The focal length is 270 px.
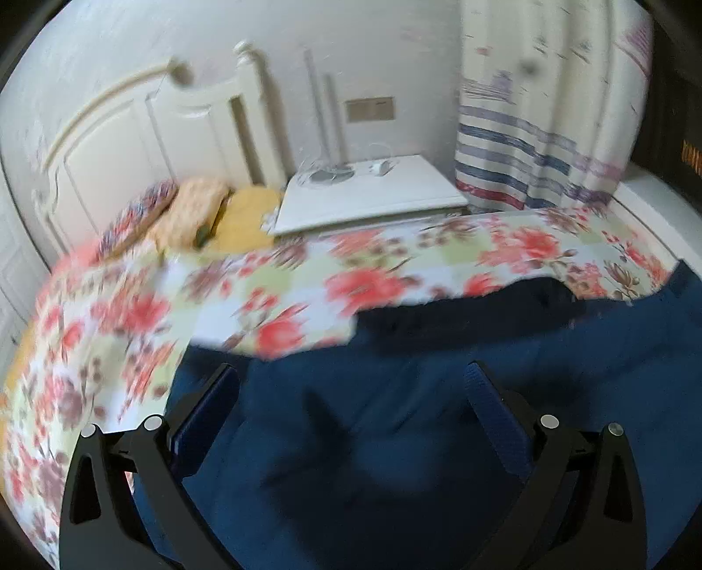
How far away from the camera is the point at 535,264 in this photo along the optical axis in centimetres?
26.5

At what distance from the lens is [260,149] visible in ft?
2.732

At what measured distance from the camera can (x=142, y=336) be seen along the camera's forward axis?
0.263 m

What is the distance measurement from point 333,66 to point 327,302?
2.893 feet

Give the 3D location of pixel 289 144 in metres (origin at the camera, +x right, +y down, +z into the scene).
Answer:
(-0.236, -0.535, 0.880)

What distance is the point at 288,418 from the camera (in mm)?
166

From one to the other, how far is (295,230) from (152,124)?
30.64 inches

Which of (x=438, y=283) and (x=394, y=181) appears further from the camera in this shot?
(x=394, y=181)

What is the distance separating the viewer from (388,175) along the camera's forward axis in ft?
2.686

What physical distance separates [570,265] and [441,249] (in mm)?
174

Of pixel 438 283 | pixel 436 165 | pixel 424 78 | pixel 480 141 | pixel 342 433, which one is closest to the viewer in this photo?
pixel 342 433

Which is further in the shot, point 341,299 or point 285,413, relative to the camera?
point 341,299

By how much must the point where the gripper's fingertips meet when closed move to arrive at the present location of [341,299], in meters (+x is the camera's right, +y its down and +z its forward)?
(-0.012, -0.025, 0.139)

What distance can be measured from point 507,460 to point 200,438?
10.1 cm

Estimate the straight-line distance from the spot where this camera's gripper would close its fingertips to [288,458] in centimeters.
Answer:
8.6

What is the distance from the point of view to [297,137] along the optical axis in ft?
2.832

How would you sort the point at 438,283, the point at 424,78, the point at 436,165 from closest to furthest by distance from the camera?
the point at 438,283
the point at 424,78
the point at 436,165

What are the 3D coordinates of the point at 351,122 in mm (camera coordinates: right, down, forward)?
(-6, -605, 849)

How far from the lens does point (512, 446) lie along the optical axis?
2.49 inches

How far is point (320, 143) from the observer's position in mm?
889

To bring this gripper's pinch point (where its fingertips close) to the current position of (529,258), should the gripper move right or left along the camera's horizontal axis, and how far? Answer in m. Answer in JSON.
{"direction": "right", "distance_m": 0.211}

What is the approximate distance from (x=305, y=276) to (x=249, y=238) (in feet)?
1.553

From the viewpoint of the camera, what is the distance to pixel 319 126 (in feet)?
2.758

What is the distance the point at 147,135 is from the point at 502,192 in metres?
1.290

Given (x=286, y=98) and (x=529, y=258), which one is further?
(x=286, y=98)

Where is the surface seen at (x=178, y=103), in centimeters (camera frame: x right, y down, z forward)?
(-63.1, -66.9, 64.8)

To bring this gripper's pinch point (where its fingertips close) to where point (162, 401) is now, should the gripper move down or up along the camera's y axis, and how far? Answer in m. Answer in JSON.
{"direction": "down", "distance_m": 0.079}
